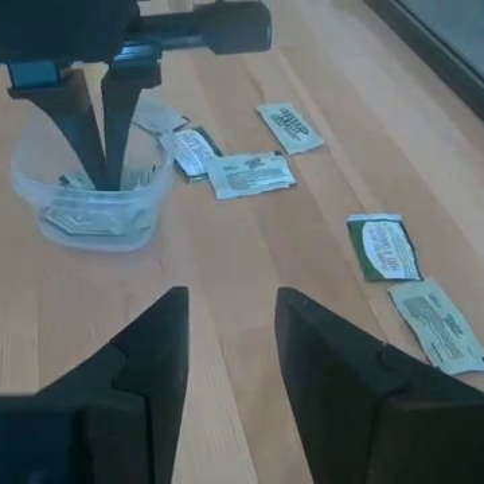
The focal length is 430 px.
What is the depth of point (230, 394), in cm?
21.6
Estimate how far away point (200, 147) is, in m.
0.324
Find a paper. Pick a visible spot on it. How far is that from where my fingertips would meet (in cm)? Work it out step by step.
Where the fingertips would meet: pixel (235, 314), depth ≈ 10.9 cm
Paper: pixel (455, 351), depth ≈ 23.8 cm
Forward = object depth − fingertip depth = 23.8 − 10.9 = 12.9 cm
Right of the fingertips ≈ 13.5 cm
Down from the fingertips ≈ 4.3 cm
Distance = √(forward² + right² + down²) = √(12.9² + 13.5² + 4.3²) = 19.2 cm
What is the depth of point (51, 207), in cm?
23.0
